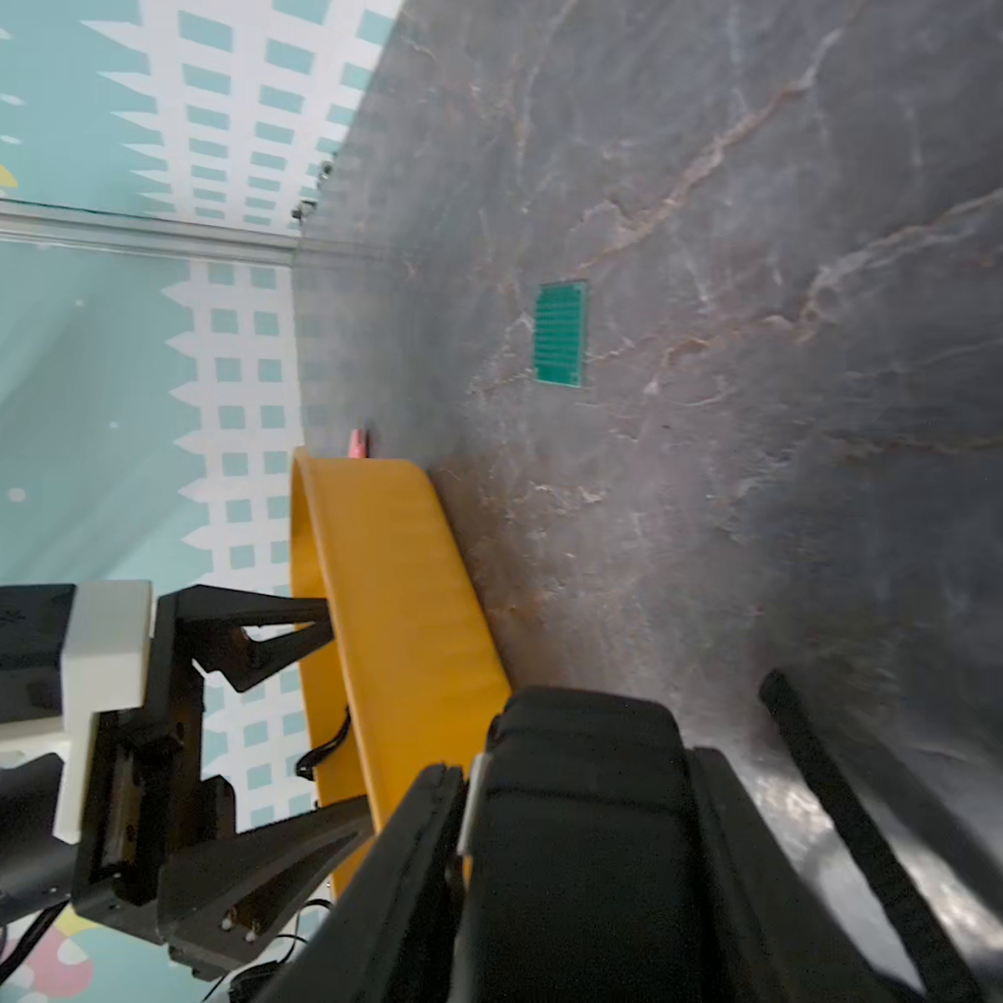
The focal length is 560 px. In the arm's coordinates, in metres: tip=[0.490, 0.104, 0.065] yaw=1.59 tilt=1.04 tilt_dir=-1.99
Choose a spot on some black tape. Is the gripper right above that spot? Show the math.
Black tape: pixel (583, 825)
Spot straight below the gripper: (773, 721)
Gap right in the picture ~ 0.019 m (as if seen from straight overhead; perspective puts the point's pixel left of the landing spot)
Gap up in the picture ~ 0.012 m (as if seen from straight overhead; perspective puts the point's pixel below the landing spot)
Picture right, in the arm's axes = (cos(yaw), sin(yaw)) = (cos(1.59), sin(1.59)) = (-0.019, 1.000)
Picture up, in the arm's axes = (-sin(yaw), cos(yaw)) = (-1.000, -0.019)
Move = gap right * picture right + gap up * picture up = 0.019 * (-0.019, 1.000) + 0.012 * (-1.000, -0.019) = (-0.012, 0.019) m
Goal = tip + move = (0.490, 0.104) + (-0.012, 0.019) = (0.478, 0.123) m
Distance to move = sqrt((-0.012)**2 + 0.019**2) = 0.022 m
Lined up (within 0.02 m)? 0.022 >= 0.02, so no
